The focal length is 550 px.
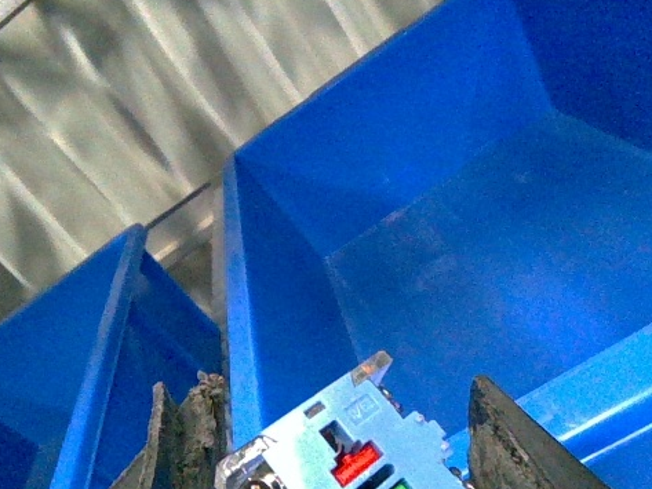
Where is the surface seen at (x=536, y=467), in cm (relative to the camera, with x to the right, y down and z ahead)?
(2.8, 3.0, 7.3)

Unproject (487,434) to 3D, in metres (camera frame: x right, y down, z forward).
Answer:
(0.024, 0.029, 0.083)

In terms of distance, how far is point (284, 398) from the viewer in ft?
0.926

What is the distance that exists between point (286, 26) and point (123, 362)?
2.561 feet

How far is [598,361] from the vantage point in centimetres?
18.2

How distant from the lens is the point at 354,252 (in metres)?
0.604

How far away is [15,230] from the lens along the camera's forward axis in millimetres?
1083

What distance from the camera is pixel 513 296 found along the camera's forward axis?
442 millimetres

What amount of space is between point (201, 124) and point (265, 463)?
3.428 ft

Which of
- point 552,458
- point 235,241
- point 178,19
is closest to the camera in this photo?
point 552,458

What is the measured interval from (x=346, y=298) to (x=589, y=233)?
22.8cm

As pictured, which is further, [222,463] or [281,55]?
[281,55]

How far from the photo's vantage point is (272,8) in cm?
100.2

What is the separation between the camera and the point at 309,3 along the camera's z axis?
39.52 inches

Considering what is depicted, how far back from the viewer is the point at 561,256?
0.445 metres

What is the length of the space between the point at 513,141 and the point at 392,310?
23.2 cm

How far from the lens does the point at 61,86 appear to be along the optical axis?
100.5 cm

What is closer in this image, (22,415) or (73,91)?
(22,415)

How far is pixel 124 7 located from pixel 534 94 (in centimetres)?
74.1

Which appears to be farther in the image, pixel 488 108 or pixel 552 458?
pixel 488 108

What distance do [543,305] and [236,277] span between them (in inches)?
9.19

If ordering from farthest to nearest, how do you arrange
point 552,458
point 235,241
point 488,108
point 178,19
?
point 178,19 > point 488,108 > point 235,241 > point 552,458

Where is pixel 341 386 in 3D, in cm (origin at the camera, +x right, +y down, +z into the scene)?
(0.2, 2.3, 9.0)
